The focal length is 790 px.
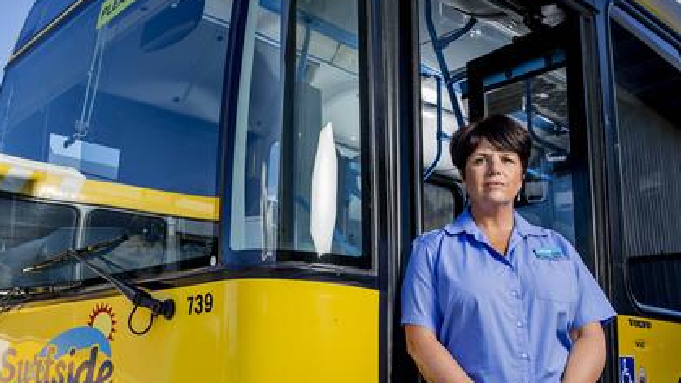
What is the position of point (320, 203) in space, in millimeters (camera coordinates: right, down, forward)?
(-55, 34, 2214)

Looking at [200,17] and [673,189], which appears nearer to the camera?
[200,17]

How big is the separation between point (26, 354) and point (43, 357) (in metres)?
0.14

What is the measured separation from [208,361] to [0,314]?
136 centimetres

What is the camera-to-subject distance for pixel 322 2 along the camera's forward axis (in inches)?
94.5

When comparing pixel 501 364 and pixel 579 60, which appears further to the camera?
pixel 579 60

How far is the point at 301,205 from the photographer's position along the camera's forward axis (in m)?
2.19

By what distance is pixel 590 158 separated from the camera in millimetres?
3124

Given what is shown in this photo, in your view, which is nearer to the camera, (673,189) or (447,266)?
(447,266)

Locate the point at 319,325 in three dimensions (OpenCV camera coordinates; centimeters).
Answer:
(-6, 36, 210)

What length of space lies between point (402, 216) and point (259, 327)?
57 centimetres

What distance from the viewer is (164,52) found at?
9.01 ft

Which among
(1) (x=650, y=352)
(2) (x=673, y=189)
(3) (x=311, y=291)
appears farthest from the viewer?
(2) (x=673, y=189)

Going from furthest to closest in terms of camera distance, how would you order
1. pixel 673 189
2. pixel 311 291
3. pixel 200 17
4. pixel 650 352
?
1. pixel 673 189
2. pixel 650 352
3. pixel 200 17
4. pixel 311 291

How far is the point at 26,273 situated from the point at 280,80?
145 cm

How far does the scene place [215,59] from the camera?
8.19 feet

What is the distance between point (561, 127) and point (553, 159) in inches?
5.9

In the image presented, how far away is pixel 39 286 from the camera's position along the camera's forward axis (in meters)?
2.87

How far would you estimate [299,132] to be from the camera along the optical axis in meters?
2.23

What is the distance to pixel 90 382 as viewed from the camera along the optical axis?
2.48 meters

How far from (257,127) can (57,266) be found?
1.09 metres

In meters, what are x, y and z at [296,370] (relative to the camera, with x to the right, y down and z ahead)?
(-0.11, 0.47, 2.06)

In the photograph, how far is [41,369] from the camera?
2.72 m
